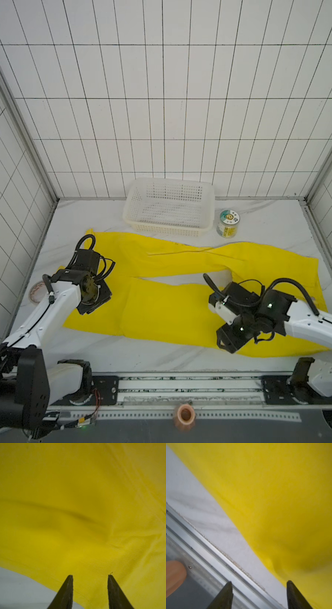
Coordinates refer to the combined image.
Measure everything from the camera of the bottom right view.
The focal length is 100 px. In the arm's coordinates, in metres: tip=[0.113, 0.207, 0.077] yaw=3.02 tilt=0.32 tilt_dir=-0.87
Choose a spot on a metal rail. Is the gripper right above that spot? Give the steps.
Metal rail: at (199, 541)
Spot straight below the gripper: (268, 552)
Gap right in the picture ≈ -0.135 m
Gap up in the picture ≈ 0.005 m
Picture right, in the arm's axes = (cos(yaw), sin(yaw)) = (cos(3.02), sin(3.02)) = (-0.993, 0.121)
Picture up, in the arm's axes = (-sin(yaw), cos(yaw)) = (-0.121, -0.993)
Move = gap right · picture right + gap up · picture up = -0.135 · (-0.993, 0.121) + 0.005 · (-0.121, -0.993) = (0.133, -0.021) m
New position = tip + move = (0.113, 0.207) + (0.133, -0.021) = (0.246, 0.186) m
Length of the move = √(0.133² + (-0.021)²) = 0.135 m
Lined up (within 0.02 m)? 0.135 ≥ 0.02, so no
